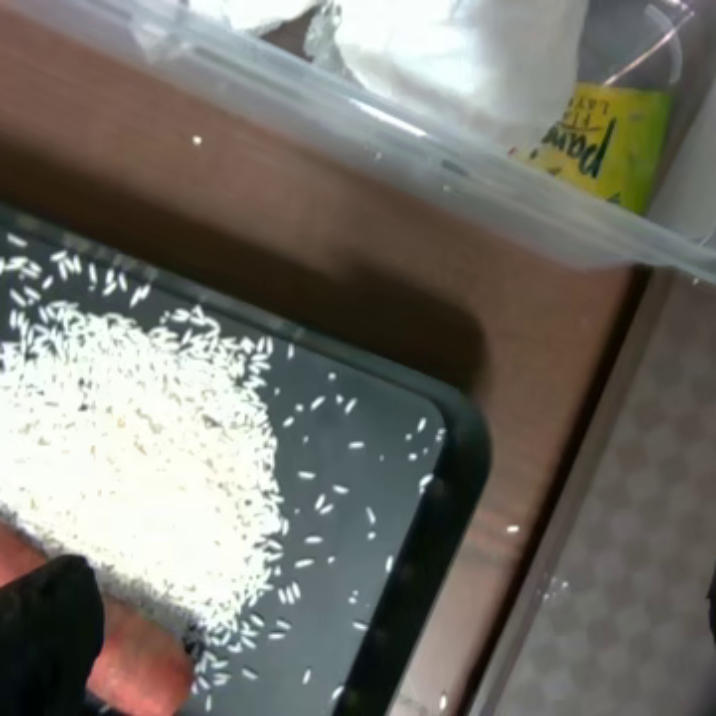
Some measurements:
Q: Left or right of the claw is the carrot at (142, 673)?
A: left
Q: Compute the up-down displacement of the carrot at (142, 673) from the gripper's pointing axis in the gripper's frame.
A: down 131 millimeters
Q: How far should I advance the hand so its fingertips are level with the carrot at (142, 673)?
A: approximately 86 millimeters
